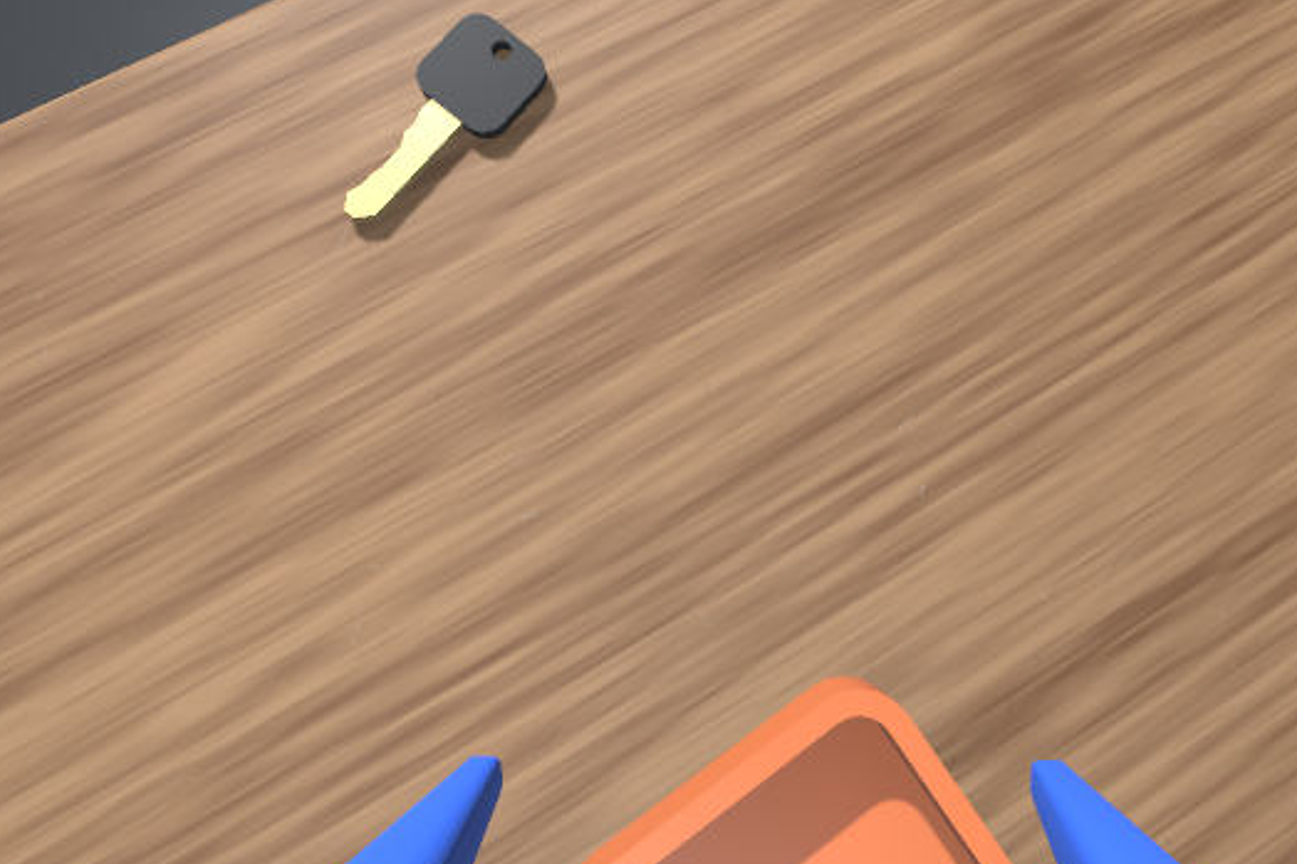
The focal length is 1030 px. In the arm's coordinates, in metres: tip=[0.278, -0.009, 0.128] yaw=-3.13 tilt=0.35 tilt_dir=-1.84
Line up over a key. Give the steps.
Key: pixel (456, 105)
Spot straight below the gripper: (731, 693)
Error right in the image ≈ -0.055 m
Error up in the image ≈ 0.112 m
Image right, in the arm's axes = (cos(yaw), sin(yaw)) = (cos(-3.13), sin(-3.13)) = (-1.000, -0.012)
Image up, in the arm's axes = (-sin(yaw), cos(yaw)) = (0.012, -1.000)
Move = error right × image right + error up × image up = -0.055 × (-1.000, -0.012) + 0.112 × (0.012, -1.000) = (0.056, -0.111) m
New position = tip + move = (0.278, -0.009) + (0.056, -0.111) = (0.334, -0.120) m
Length of the move = √(0.056² + (-0.111)²) = 0.124 m
Lined up before the move (within 0.02 m)? 0.124 ≥ 0.02, so no
